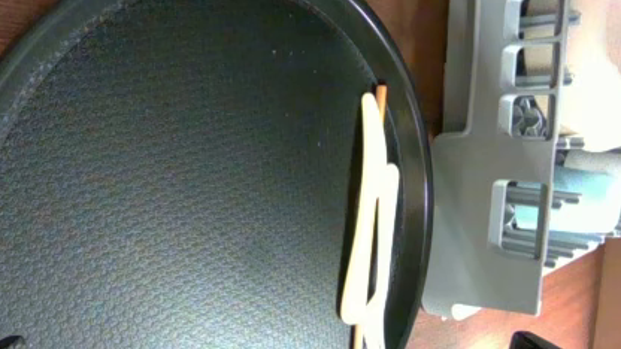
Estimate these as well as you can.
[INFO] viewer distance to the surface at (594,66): 0.451 m
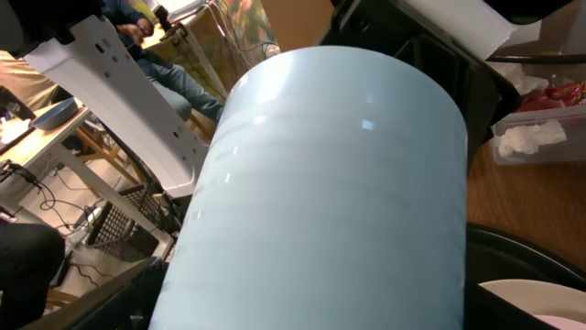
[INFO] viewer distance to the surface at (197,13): 2.103 m
